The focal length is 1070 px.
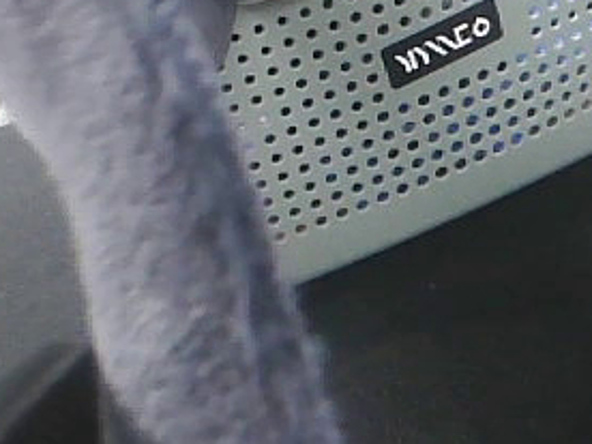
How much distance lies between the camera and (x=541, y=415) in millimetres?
411

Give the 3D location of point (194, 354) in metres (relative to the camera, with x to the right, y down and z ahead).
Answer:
(-0.009, 0.011, 0.094)

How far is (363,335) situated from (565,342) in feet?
0.292

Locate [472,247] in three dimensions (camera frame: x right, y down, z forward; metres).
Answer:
(0.083, 0.012, 0.499)

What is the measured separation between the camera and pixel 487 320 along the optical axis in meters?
0.459

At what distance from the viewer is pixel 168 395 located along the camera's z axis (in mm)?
96

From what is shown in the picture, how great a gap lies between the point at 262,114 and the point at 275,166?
0.084 feet

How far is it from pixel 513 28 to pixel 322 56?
0.306 ft

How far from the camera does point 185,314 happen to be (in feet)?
0.306

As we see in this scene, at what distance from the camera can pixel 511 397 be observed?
0.421 meters

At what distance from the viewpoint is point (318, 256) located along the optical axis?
1.622 ft

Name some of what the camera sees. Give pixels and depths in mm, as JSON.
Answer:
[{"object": "perforated basket", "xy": [515, 50], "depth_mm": 474}]

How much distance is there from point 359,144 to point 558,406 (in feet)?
0.458

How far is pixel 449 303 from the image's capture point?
0.474 meters

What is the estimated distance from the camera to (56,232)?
610mm
